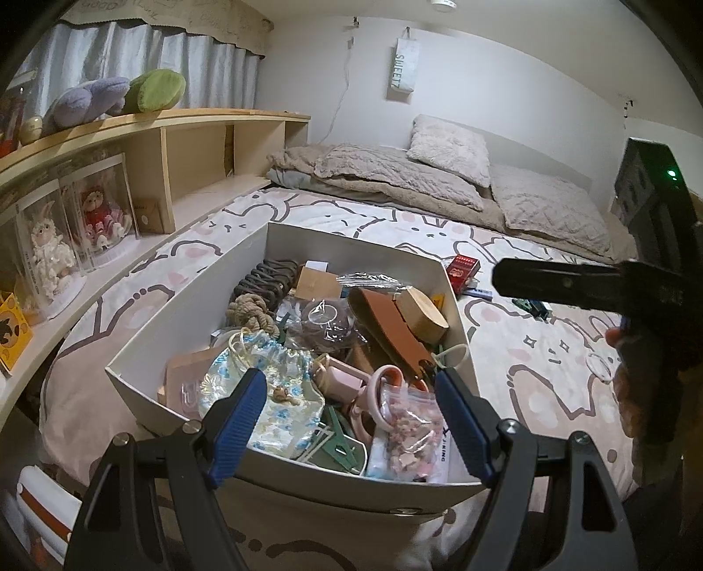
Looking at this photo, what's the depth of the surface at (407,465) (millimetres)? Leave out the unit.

158

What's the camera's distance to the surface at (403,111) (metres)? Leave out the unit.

1.091

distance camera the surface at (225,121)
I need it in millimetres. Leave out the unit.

591

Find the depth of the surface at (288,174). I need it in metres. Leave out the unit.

0.938

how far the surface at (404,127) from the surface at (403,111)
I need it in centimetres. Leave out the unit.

8.8

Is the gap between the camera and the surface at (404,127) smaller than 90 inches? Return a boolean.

true

